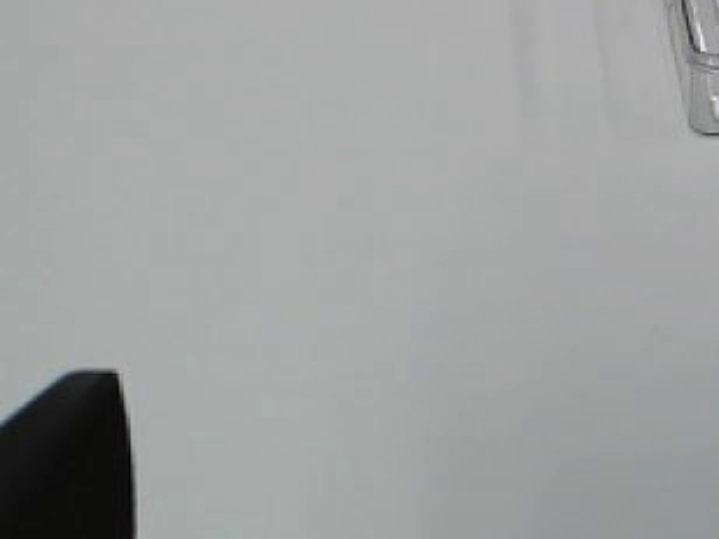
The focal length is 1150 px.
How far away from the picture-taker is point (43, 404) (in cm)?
11.1

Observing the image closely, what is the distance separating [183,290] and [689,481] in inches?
7.67

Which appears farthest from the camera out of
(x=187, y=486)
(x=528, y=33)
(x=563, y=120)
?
(x=528, y=33)

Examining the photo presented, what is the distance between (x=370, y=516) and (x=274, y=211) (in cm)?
13.3

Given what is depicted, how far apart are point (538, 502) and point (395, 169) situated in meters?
0.151

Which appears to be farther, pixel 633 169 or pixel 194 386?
pixel 633 169

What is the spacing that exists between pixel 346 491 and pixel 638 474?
0.095m

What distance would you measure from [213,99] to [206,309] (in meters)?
0.108

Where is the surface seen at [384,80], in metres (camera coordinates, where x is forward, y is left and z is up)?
(0.494, -0.010, 0.082)

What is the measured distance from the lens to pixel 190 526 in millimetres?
389

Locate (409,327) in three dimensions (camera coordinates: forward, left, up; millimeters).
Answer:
(422, -18, -21)

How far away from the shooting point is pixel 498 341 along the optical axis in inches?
16.27

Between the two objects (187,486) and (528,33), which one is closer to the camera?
(187,486)

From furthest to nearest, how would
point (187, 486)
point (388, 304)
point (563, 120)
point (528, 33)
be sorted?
point (528, 33)
point (563, 120)
point (388, 304)
point (187, 486)

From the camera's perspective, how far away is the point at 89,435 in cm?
11.0

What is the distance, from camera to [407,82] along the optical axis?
49.2 cm

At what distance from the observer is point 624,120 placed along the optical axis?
1.531ft

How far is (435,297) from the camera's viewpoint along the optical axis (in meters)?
0.427

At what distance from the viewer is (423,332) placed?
0.420 meters

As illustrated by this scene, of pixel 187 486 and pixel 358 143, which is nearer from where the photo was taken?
pixel 187 486

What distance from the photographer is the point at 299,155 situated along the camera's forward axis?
18.70 inches

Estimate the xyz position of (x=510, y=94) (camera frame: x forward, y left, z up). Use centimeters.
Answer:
(48.2, -6.4, 7.4)

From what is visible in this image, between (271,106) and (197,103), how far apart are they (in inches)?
1.29
